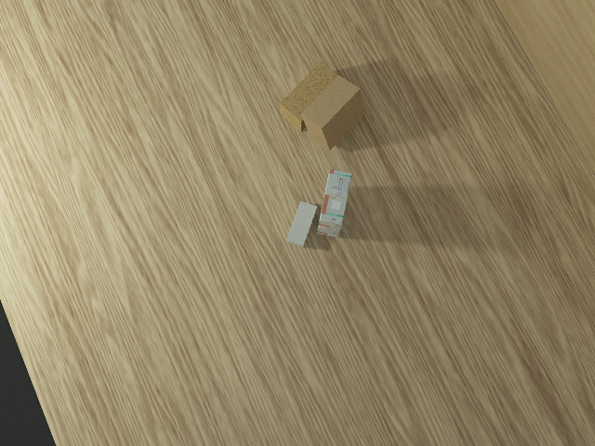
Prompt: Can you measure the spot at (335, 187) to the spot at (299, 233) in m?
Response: approx. 0.122 m

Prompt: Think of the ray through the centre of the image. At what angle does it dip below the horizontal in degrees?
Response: approx. 79 degrees

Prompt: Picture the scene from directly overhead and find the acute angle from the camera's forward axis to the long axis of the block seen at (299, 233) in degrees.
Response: approx. 17 degrees

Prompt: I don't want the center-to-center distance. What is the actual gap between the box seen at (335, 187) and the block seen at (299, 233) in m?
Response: approx. 0.008 m

